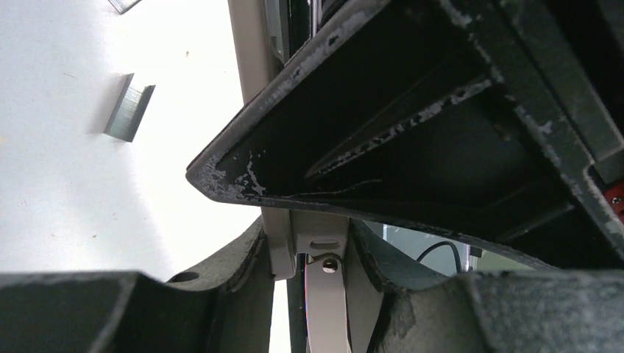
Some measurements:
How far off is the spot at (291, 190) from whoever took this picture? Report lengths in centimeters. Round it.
9cm
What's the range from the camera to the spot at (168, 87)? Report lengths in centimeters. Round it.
19cm
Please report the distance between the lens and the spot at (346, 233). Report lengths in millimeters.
117mm
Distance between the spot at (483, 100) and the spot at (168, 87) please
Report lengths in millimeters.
181mm
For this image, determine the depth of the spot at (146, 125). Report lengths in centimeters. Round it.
18cm
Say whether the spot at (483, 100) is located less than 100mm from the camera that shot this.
yes
